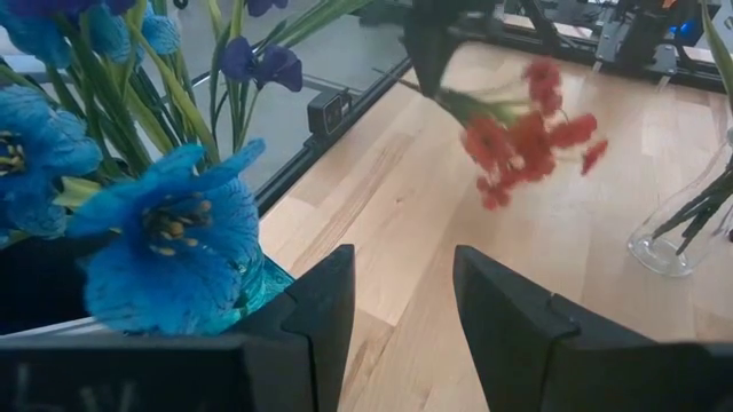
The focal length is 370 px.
How far is the vase at (x=670, y=251) from where the picture was taken, in metres?
0.369
distance left right from fingers to the vase at (x=670, y=251), in metres? Count right as positive.
0.295
